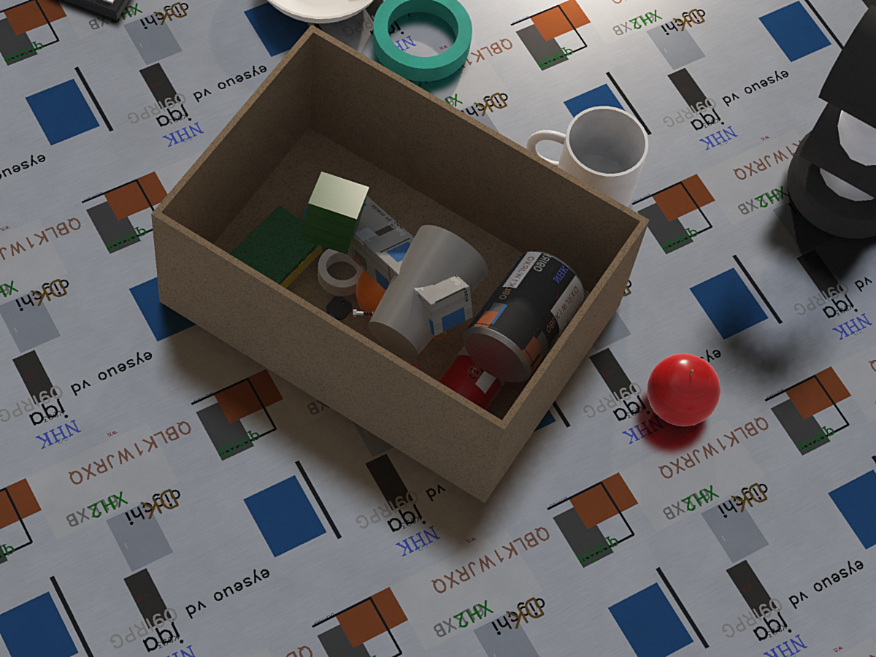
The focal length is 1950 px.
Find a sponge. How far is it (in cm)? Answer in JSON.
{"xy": [277, 248], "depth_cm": 192.9}
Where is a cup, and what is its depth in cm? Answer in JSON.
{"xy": [421, 270], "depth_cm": 179.9}
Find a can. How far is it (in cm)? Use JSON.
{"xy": [523, 316], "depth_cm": 180.5}
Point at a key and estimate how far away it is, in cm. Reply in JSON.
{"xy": [339, 308], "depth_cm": 193.3}
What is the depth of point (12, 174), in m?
1.980
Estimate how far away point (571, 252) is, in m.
1.929
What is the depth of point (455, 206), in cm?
198.7
